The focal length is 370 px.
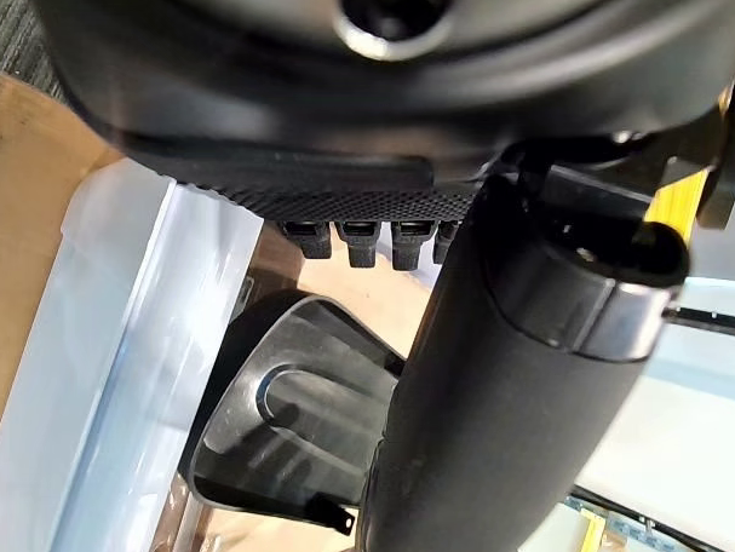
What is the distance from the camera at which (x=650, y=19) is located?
0.04 m

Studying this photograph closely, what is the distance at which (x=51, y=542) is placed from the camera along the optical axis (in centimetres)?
13.8

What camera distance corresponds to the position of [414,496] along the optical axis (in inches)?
3.00

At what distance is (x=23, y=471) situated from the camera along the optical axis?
17.3 centimetres

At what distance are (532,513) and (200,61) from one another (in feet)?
0.31

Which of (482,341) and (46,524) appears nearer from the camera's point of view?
(482,341)

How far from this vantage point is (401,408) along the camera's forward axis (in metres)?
0.08

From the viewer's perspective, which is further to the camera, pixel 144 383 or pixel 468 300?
pixel 144 383

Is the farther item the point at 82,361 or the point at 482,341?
the point at 82,361

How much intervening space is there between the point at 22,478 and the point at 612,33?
0.846 feet

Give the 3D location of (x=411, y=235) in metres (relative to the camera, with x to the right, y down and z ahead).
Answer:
(0.015, -0.014, 0.130)

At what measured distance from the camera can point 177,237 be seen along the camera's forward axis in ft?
0.45

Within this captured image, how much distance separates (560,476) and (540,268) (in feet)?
0.14

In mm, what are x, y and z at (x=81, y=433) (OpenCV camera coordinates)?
(-108, 60, 141)

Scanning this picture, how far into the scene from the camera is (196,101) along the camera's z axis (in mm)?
52

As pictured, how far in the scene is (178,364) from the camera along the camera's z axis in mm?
138

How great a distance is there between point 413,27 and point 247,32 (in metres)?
0.02

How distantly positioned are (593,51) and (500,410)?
5.3cm

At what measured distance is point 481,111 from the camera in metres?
0.05

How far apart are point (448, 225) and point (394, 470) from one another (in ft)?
0.26

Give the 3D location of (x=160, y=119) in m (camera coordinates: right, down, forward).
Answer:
(-0.029, -0.022, 0.054)
